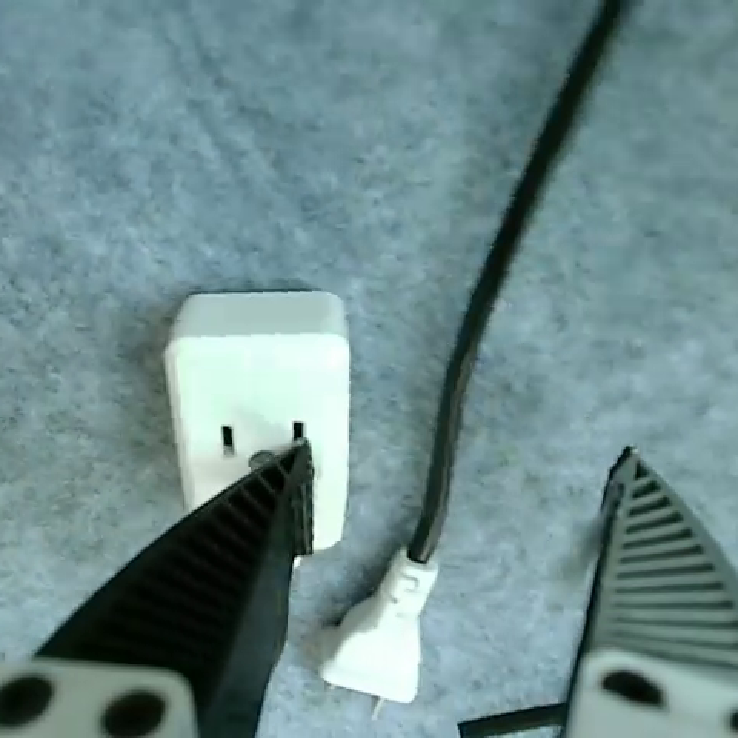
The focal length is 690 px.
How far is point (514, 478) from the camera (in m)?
0.143
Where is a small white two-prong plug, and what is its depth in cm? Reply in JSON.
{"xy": [372, 644], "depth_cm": 15.5}
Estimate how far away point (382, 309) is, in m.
0.126
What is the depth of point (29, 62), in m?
0.110
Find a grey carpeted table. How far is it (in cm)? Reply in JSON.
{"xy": [11, 156], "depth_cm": 11.7}
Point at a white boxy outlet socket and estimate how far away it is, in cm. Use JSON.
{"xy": [259, 378], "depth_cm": 12.0}
